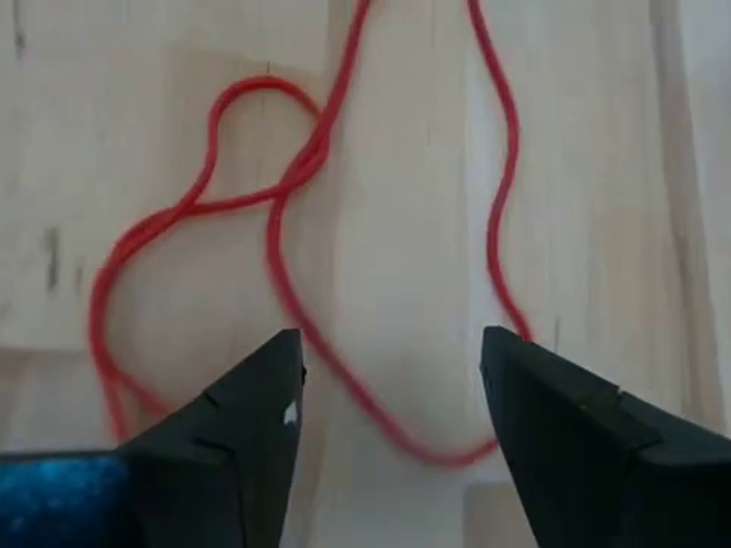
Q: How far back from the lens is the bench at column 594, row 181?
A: 0.165 m
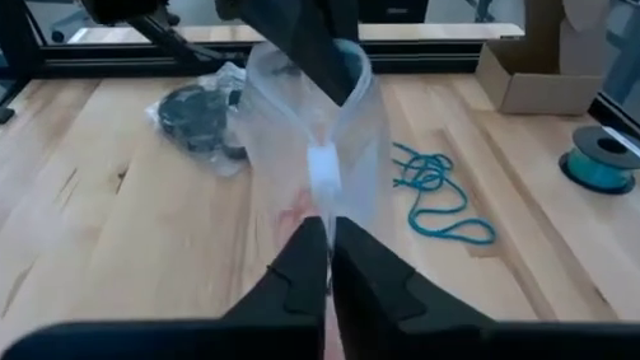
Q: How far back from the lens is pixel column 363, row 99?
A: 0.158 m
